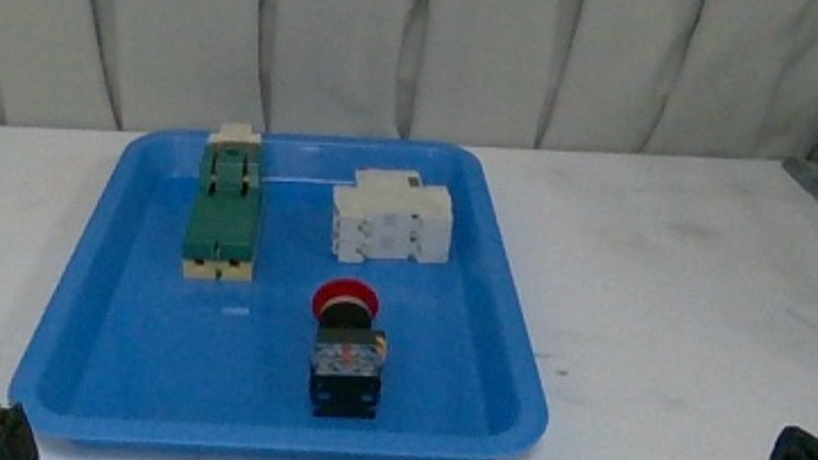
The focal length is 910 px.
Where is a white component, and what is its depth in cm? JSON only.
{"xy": [390, 216], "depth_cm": 59.1}
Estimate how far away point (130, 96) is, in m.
0.731
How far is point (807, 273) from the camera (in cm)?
62.0
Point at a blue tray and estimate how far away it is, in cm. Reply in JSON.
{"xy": [150, 356], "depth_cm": 51.8}
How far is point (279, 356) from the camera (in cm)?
52.2
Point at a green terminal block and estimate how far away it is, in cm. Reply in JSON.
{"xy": [220, 239], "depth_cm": 57.6}
